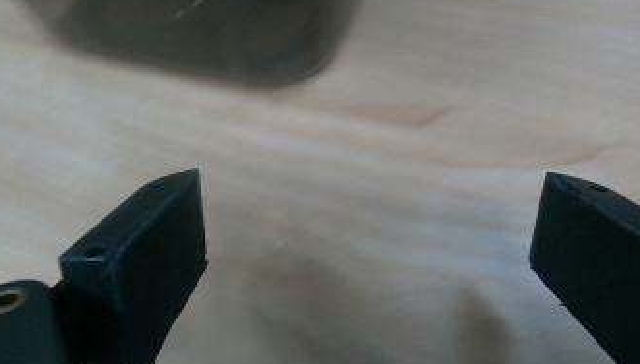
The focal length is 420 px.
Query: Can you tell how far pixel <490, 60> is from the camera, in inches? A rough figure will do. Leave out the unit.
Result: 6
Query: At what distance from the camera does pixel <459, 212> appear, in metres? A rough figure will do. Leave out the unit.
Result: 0.13
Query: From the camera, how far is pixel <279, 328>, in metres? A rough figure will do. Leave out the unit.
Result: 0.11
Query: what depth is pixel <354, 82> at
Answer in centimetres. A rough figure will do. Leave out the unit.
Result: 16
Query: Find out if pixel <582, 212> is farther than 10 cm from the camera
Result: No
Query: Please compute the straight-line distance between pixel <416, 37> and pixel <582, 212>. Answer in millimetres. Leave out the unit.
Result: 114
